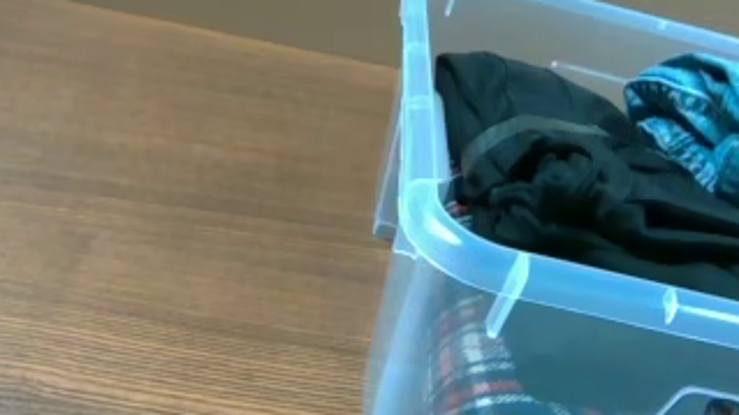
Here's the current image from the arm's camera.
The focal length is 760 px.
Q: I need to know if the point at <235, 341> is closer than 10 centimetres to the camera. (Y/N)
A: N
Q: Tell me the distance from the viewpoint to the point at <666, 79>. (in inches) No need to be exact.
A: Maybe 15 inches.
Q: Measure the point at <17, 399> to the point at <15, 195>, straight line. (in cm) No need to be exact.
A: approx 13 centimetres
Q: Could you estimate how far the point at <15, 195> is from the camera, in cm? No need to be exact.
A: It's roughly 38 centimetres from the lens.
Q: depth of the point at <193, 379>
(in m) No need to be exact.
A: About 0.32 metres from the camera.
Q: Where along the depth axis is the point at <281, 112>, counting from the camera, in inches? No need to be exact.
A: 20 inches from the camera.
